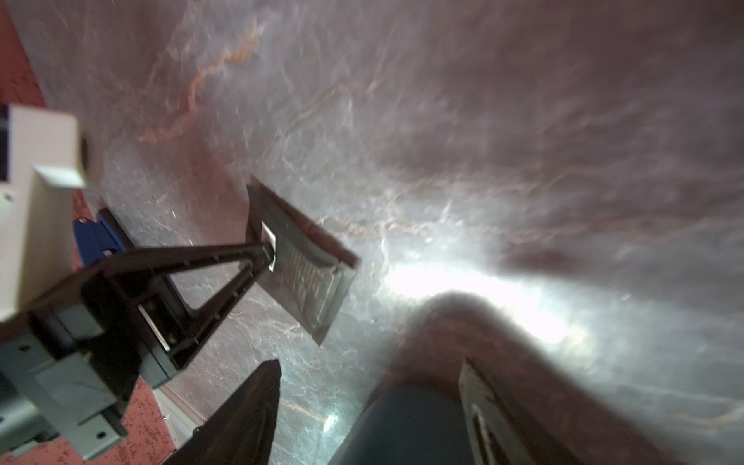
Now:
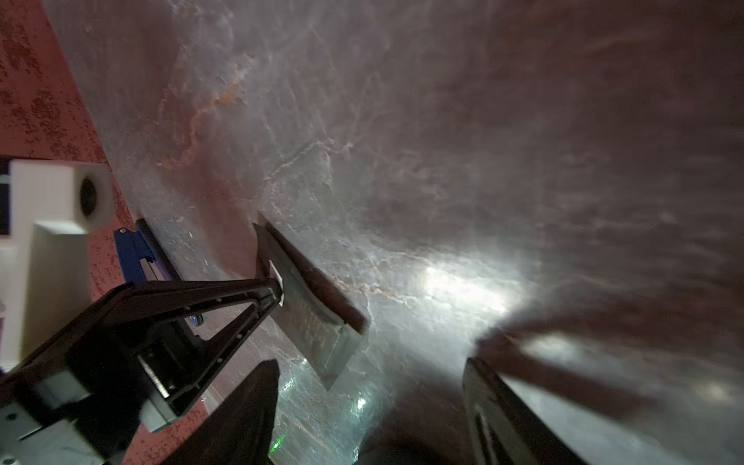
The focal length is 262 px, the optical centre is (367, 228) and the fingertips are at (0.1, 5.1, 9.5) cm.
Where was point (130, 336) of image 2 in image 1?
[131, 287]
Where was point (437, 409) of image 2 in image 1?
[446, 332]
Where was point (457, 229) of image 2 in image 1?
[472, 149]
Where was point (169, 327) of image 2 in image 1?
[166, 286]
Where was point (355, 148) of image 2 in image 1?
[380, 87]
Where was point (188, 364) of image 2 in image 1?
[185, 323]
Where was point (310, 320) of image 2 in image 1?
[305, 271]
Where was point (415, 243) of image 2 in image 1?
[432, 170]
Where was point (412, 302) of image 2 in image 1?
[427, 228]
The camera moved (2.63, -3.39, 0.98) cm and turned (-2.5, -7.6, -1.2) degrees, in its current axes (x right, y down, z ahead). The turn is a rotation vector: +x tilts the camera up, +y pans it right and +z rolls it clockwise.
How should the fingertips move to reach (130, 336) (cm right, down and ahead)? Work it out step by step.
Match in image 1: (131, 287)
Lens distortion: small
Corrected for the turn = (131, 287) rotated by (2.5, 7.6, 1.2) degrees = (188, 266)
Parallax in y = 266 - 336 = -70 px
Pixels from centre = 266 - 228 = 38 px
Depth = (focal length × move down - pixels from centre × move ahead) / parallax = (262 × (-3.39) - 38 × 0.98) / (-70) = (-888.18 - 37.24) / (-70) = -925.42 / (-70) = 13.2 cm
Right of the camera ≈ -12.0 cm
Down from the camera ≈ 5.1 cm
Offset = (right, down, depth) - fingertips = (-12.0, 5.1, 13.2) - (0.1, 5.1, 9.5) = (-12.1, 0.0, 3.7) cm
Between the fingers? no
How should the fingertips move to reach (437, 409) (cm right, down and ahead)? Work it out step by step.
Match in image 1: (446, 332)
Lens distortion: small
Corrected for the turn = (446, 332) rotated by (2.5, 7.6, 1.2) degrees = (482, 326)
Parallax in y = 326 - 409 = -83 px
Pixels from centre = 326 - 228 = 98 px
Depth = (focal length × move down - pixels from centre × move ahead) / parallax = (262 × (-3.39) - 98 × 0.98) / (-83) = (-888.18 - 96.04) / (-83) = -984.22 / (-83) = 11.9 cm
Right of the camera ≈ 3.2 cm
Down from the camera ≈ 7.7 cm
Offset = (right, down, depth) - fingertips = (3.2, 7.7, 11.9) - (0.1, 5.1, 9.5) = (3.1, 2.6, 2.4) cm
Between the fingers? no
